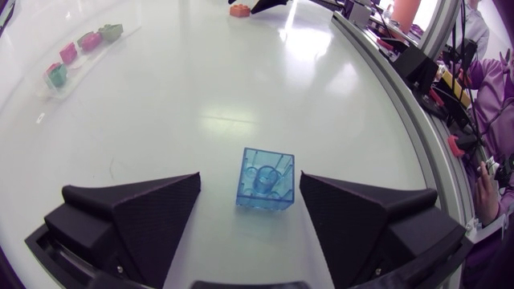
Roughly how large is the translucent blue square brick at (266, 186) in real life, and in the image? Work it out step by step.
Actual size ≈ 3.5 cm
Edges: (263, 208), (272, 151)
Size in the image = √((272 - 263)² + (208 - 151)²) = 58 px
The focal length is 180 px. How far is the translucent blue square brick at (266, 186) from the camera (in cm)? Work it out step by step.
Depth = focal length × actual size / size in the image = 180 × 3.5 / 58 = 10.9 cm
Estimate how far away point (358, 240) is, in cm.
4.9
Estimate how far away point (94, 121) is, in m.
0.134
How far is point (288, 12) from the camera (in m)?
0.418
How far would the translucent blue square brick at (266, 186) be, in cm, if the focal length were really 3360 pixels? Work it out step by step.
Depth = focal length × actual size / size in the image = 3360 × 3.5 / 58 = 202.8 cm
